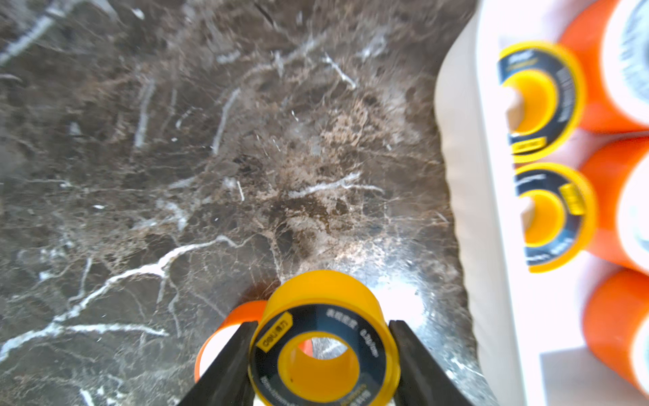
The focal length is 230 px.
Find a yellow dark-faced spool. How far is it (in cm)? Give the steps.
Position in the image: (323, 305)
Edges: (253, 337), (392, 337)
Apparent size = 392 - 253 = 139 px
Actual size: about 4.7 cm
Depth = focal length * actual size / apparent size = 230 * 4.7 / 139 = 7.8 cm
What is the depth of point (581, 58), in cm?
10.7
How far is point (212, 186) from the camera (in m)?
0.152
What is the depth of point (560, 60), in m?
0.109
